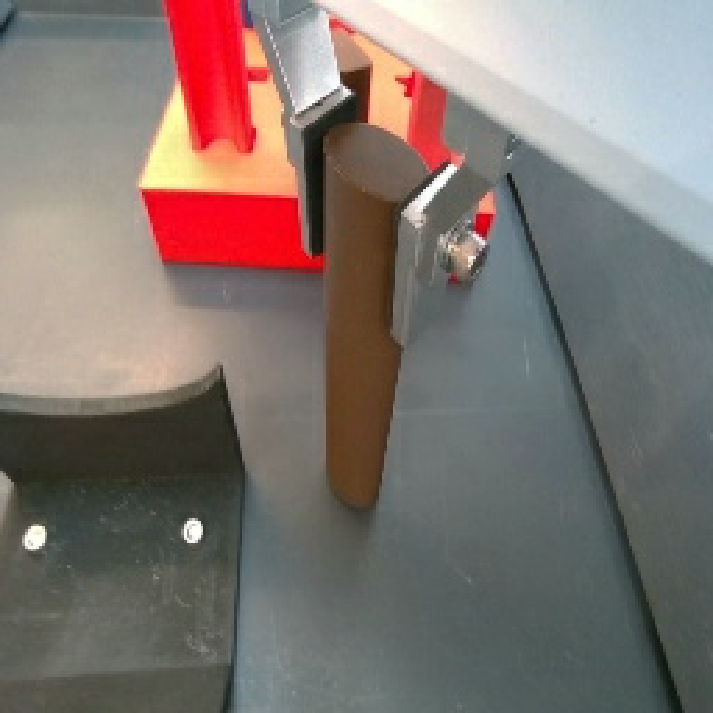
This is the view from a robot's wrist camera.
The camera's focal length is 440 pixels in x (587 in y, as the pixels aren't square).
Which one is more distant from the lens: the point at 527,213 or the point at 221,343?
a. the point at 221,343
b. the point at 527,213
b.
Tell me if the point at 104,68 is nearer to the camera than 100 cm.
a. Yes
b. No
a.
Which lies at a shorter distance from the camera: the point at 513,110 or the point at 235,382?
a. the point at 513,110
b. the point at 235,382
a.
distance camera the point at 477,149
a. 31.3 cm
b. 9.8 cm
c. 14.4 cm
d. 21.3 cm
b.
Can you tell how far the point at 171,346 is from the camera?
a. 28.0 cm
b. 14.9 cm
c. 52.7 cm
a.
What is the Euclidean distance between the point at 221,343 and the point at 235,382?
2.6 cm
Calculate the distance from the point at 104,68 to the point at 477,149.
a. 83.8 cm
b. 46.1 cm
b.
